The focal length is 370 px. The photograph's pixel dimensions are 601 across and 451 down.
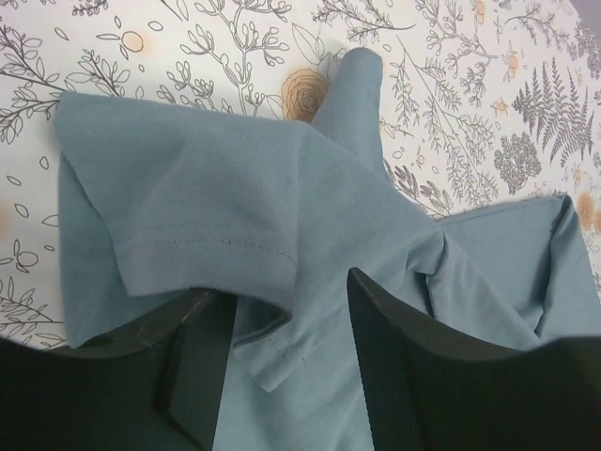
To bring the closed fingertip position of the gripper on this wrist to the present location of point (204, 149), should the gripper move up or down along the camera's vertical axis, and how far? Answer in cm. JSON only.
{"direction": "up", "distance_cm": 4.8}

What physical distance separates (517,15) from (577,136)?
0.149m

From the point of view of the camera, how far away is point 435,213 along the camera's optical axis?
0.272 m

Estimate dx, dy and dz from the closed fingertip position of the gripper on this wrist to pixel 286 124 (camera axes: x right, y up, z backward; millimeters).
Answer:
(-1, 62, -6)

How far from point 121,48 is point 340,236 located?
0.130 metres

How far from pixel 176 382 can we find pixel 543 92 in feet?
1.328

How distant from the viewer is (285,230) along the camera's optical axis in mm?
140

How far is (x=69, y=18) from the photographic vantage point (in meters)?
0.153

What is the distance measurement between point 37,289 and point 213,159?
93 millimetres

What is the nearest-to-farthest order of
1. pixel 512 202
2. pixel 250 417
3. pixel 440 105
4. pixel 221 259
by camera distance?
pixel 221 259
pixel 250 417
pixel 440 105
pixel 512 202

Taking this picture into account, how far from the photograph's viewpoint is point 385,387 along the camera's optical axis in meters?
0.085

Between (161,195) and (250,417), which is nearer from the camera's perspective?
(161,195)

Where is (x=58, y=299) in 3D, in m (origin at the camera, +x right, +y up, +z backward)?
(-0.099, -0.030, -0.154)

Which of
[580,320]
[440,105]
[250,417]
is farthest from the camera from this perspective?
[580,320]

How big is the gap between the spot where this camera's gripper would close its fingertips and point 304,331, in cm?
3.6

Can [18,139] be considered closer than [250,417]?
Yes

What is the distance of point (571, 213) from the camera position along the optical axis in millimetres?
348

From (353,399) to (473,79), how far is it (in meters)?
0.255

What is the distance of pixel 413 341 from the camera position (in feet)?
0.239

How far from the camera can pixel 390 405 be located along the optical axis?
0.081m

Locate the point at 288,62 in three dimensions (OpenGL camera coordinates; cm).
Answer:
(-0.2, 9.3, -20.6)

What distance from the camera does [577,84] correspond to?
1.229 feet

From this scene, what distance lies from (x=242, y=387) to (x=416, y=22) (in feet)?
0.854

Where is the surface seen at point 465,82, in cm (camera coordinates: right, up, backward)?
(13.4, 11.4, -28.4)

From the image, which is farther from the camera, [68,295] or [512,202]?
[512,202]

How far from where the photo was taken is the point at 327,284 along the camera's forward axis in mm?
170

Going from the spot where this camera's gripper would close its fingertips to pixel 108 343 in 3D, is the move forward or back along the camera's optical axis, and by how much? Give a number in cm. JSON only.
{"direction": "back", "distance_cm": 7.9}
